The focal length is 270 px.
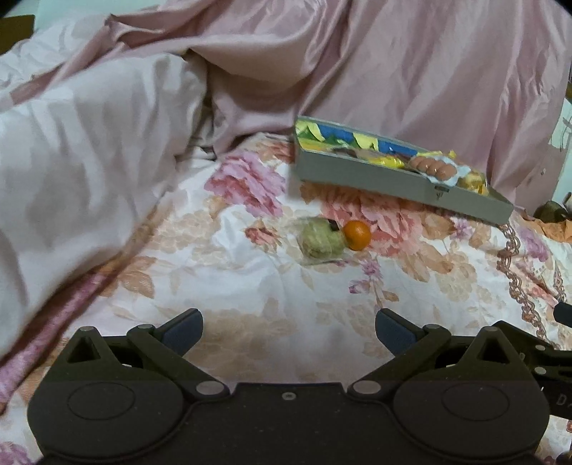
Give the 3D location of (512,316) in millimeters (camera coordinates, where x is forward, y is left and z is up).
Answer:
(260, -304, -95)

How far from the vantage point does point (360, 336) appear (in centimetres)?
21.7

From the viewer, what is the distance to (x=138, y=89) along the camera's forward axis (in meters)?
0.202

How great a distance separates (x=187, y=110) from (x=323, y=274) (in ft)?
0.913

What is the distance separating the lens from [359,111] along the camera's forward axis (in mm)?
553

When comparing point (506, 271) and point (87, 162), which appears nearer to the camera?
point (87, 162)

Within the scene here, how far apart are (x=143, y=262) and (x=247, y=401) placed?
224mm

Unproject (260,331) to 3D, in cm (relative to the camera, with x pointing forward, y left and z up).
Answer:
(20.2, 2.2, -6.6)

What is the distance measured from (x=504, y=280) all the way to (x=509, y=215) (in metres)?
0.101

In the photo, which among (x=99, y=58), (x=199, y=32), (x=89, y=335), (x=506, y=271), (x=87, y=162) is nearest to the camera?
(x=89, y=335)

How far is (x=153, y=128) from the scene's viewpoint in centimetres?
23.5

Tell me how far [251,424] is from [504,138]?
0.897m

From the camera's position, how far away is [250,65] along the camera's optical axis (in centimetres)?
33.0

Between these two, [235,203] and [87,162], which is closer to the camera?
[87,162]

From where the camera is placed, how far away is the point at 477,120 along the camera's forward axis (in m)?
0.531

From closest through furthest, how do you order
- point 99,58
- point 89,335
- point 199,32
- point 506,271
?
point 89,335, point 99,58, point 506,271, point 199,32

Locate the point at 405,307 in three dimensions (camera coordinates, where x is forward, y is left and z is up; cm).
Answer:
(25.3, -12.1, -6.3)

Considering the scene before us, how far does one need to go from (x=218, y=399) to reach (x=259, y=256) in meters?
0.221

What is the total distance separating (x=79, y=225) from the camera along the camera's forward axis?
0.157 meters

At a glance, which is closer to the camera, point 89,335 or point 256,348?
point 89,335

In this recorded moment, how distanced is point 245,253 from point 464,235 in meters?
0.311

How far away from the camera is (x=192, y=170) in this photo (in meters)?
0.366

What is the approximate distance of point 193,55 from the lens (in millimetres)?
275
